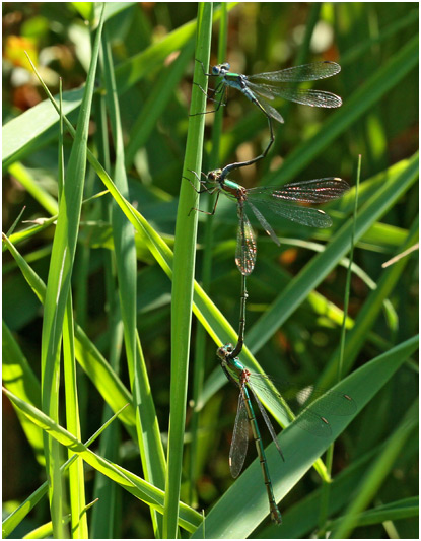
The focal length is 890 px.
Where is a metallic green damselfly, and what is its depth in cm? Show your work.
Location: (271, 204)
Edge pixels: (200, 210), (348, 188)
Span in pixels = sqrt((348 - 200)^2 + (210 - 188)^2) = 150 px
Real span ≈ 3.4 cm
Distance = focal length * real span / span in pixels = 890 * 3.4 / 150 = 20.2 cm
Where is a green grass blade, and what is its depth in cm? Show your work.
Location: (184, 279)
Edge pixels: (167, 535), (204, 3)
Span in pixels = sqrt((204 - 167)^2 + (535 - 3)^2) = 533 px
Real span ≈ 9.3 cm
Distance = focal length * real span / span in pixels = 890 * 9.3 / 533 = 15.5 cm
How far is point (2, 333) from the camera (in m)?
0.18
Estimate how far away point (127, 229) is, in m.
0.18
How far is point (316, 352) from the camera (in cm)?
24.9
